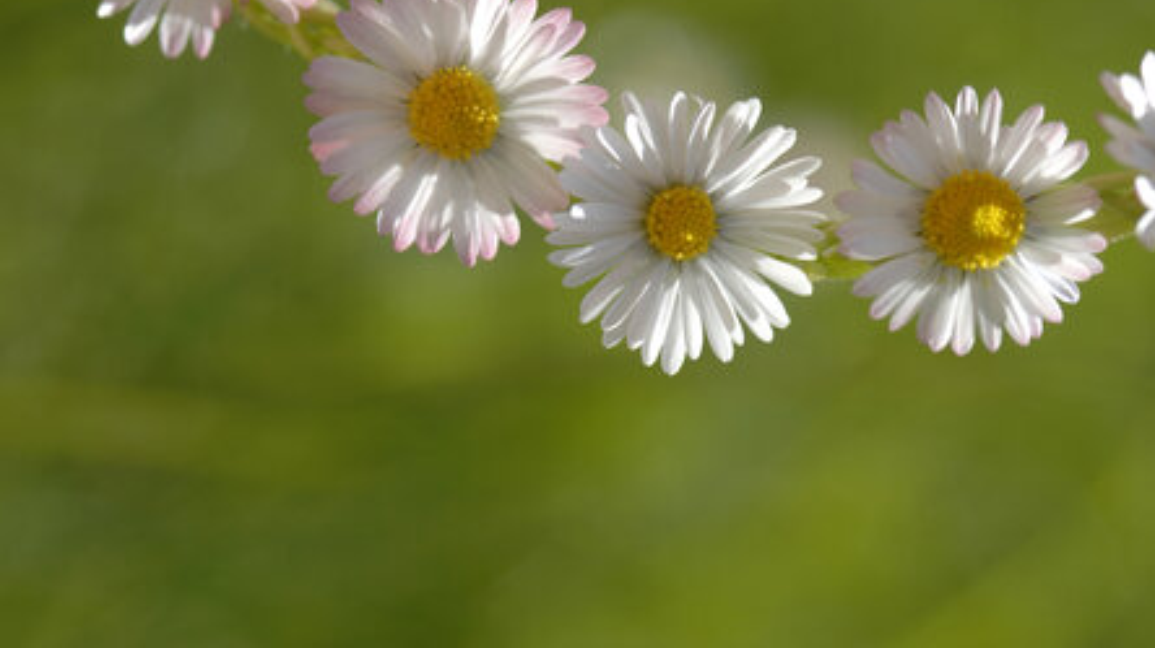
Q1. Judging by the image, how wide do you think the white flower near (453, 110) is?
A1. roughly 2.1 centimeters

